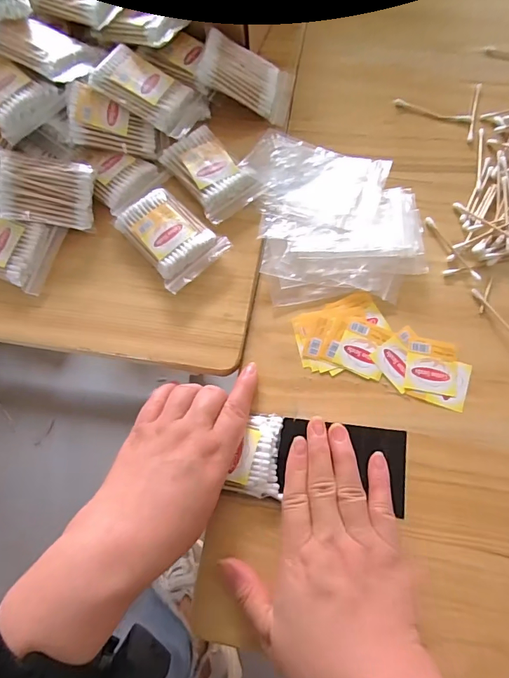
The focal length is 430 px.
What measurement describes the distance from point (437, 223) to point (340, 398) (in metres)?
0.181

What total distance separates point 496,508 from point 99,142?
433 millimetres

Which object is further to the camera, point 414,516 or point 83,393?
point 83,393

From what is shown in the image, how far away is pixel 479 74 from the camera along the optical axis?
425 mm

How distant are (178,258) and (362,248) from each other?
0.154m

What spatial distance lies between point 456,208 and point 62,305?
0.353 metres

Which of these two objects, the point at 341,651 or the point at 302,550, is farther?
the point at 302,550

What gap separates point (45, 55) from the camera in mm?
359

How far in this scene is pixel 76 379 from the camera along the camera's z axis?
890 millimetres

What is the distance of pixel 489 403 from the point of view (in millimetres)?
324

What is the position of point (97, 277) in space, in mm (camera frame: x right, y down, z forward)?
(-136, -54, 370)

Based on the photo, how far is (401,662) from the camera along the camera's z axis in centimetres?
23.1

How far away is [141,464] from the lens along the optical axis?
0.883 feet

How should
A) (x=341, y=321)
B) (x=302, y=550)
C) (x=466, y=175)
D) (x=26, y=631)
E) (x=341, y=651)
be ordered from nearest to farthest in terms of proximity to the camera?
(x=26, y=631), (x=341, y=651), (x=302, y=550), (x=341, y=321), (x=466, y=175)

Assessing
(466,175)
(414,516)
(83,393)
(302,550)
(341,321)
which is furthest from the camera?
(83,393)

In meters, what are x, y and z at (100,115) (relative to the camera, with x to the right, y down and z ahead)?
(-0.134, -0.195, 0.371)

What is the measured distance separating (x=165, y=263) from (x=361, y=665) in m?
0.299

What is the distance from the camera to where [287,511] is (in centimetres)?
29.0

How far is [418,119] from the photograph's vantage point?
0.412m

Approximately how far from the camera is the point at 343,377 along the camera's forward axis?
333mm

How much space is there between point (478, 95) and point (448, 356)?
0.274 metres

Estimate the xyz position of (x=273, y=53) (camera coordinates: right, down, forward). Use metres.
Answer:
(0.019, -0.297, 0.442)

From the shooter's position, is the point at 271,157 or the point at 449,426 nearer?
the point at 449,426
